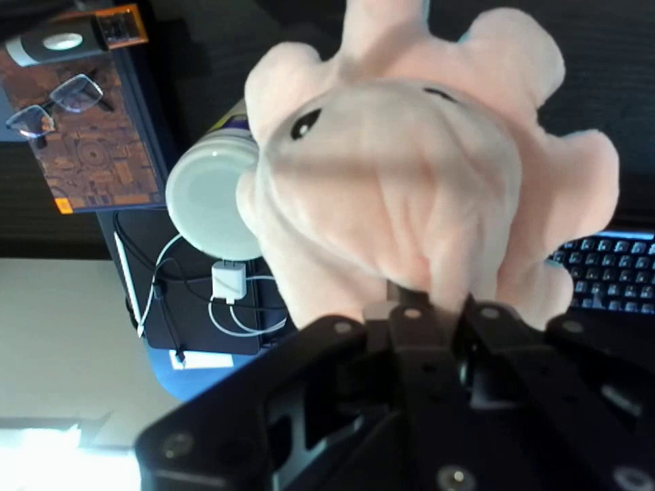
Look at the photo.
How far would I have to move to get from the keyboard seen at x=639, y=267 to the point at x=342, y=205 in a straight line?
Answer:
Just about 575 mm.
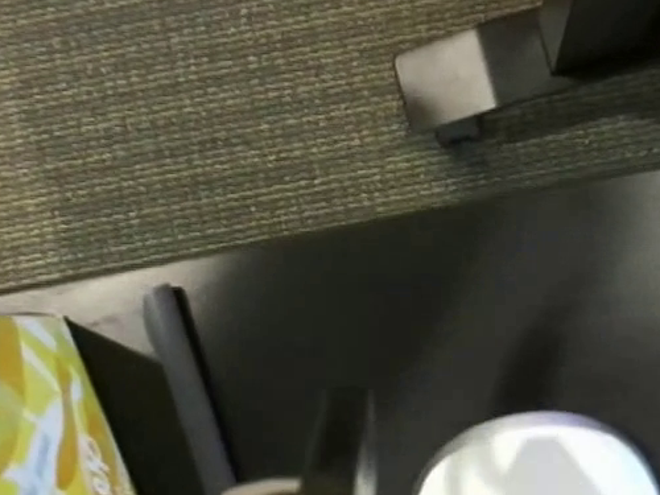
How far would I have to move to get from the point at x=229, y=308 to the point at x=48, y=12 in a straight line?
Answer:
Just about 789 mm.
